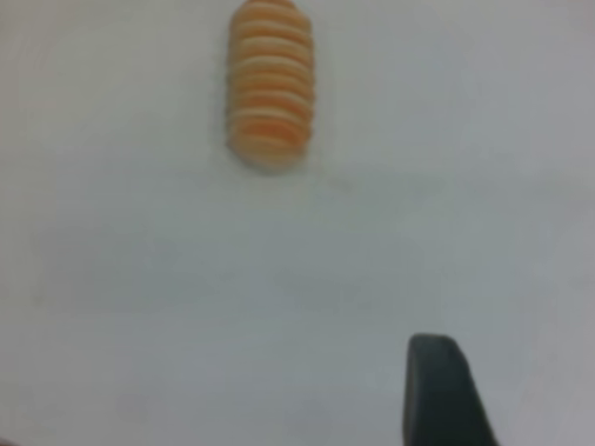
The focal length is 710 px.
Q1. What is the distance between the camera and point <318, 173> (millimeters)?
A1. The depth of point <318, 173> is 506 millimetres.

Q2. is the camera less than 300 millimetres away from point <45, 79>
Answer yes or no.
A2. No.

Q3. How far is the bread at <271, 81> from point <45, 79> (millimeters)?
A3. The real-world distance between the bread at <271, 81> and point <45, 79> is approximately 177 millimetres.

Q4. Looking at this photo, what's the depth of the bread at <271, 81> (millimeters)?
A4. In camera coordinates, the bread at <271, 81> has a depth of 489 millimetres.

